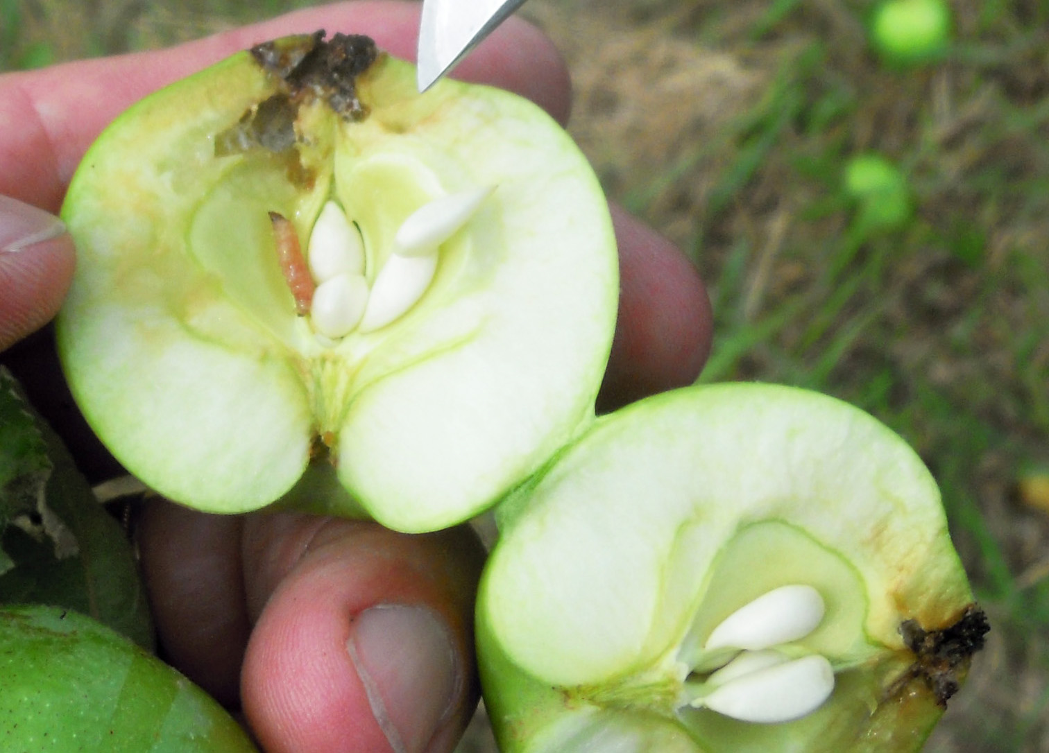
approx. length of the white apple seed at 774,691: 1.1 cm.
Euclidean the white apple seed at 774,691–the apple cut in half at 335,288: 5.0 cm.
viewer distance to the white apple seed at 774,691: 11.7 cm.
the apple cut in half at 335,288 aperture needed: 4.6 cm.
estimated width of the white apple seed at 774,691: 0.4 cm.
